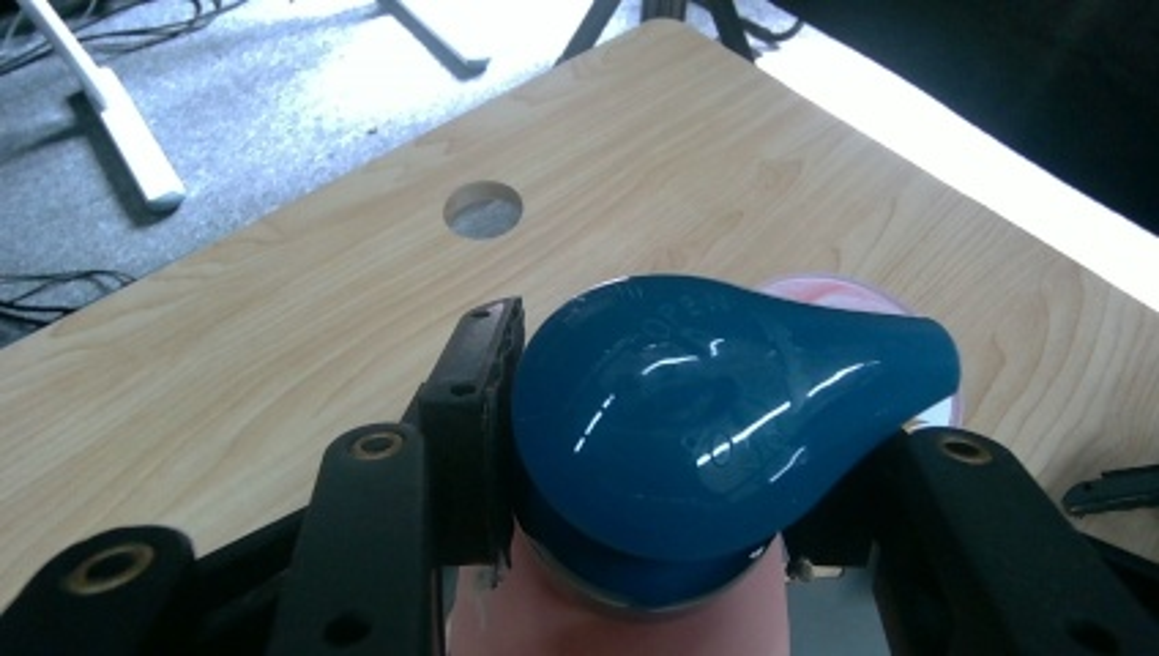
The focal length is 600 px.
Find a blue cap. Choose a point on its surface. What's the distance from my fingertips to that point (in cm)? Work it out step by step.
Where the fingertips would meet: at (630, 367), depth ≈ 11.4 cm
Blue cap: at (698, 422), depth ≈ 7.0 cm
Ahead = object depth - fingertip depth = 7.0 - 11.4 = -4.4 cm
Right of the fingertips ≈ 0.4 cm
Down from the fingertips ≈ 0.4 cm
Total distance = √(ahead² + right² + down²) = √((-4.4)² + 0.4² + 0.4²) = 4.4 cm
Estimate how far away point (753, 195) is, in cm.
38.3
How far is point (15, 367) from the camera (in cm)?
31.1
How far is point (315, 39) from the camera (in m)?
1.505
